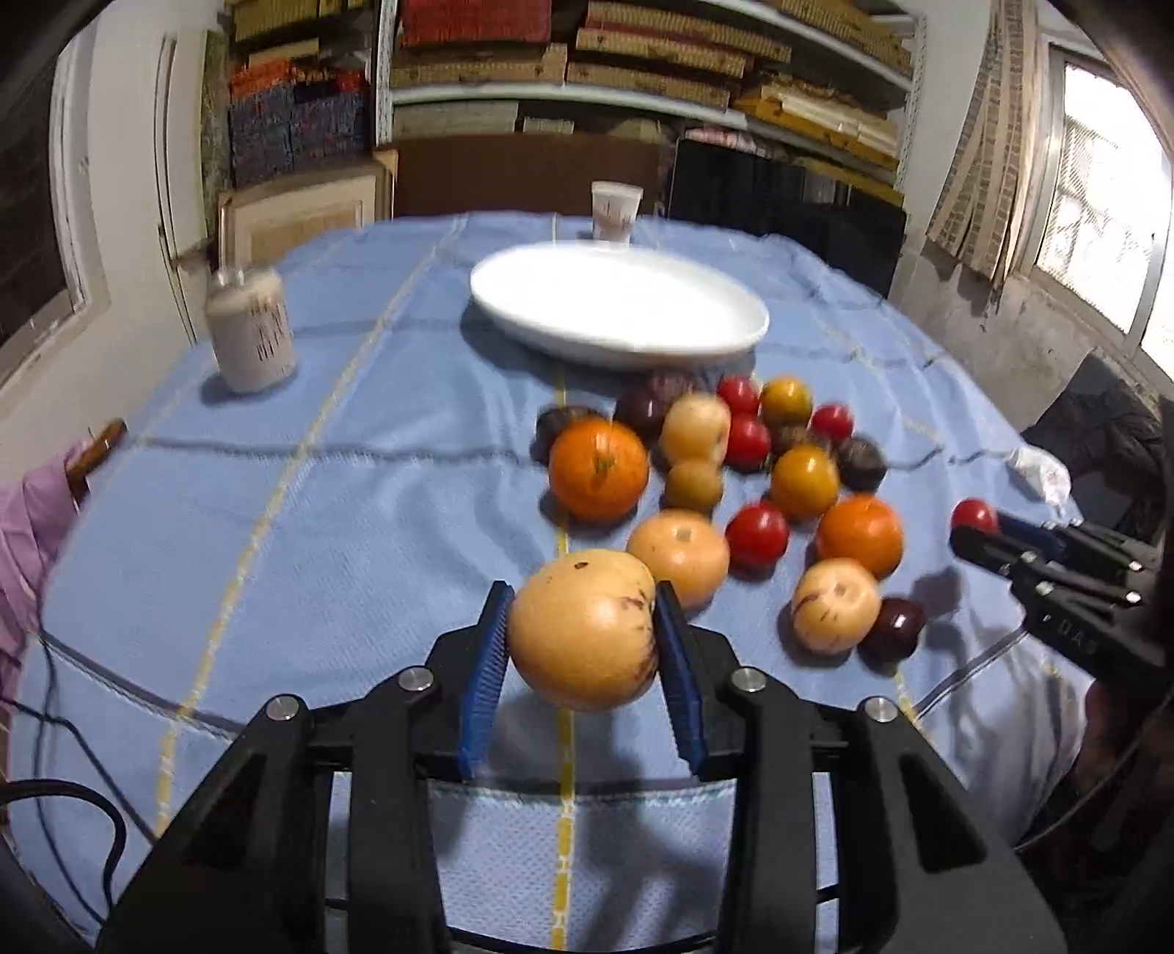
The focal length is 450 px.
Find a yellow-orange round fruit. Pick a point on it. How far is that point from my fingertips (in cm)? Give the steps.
Where the fingertips would meet: pixel (578, 601), depth ≈ 13.1 cm
Yellow-orange round fruit: pixel (580, 643), depth ≈ 9.3 cm
Ahead = object depth - fingertip depth = 9.3 - 13.1 = -3.8 cm
Right of the fingertips ≈ 0.0 cm
Down from the fingertips ≈ -0.1 cm
Total distance = sqrt(ahead^2 + right^2 + down^2) = sqrt((-3.8)^2 + 0.0^2 + (-0.1)^2) = 3.8 cm
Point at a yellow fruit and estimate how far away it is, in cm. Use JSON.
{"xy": [695, 432], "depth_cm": 22.4}
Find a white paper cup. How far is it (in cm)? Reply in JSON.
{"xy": [613, 200], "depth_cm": 52.3}
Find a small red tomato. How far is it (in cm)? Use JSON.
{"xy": [756, 534], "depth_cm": 19.1}
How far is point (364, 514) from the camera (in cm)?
20.3
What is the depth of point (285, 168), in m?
1.003
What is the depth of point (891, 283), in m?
1.404
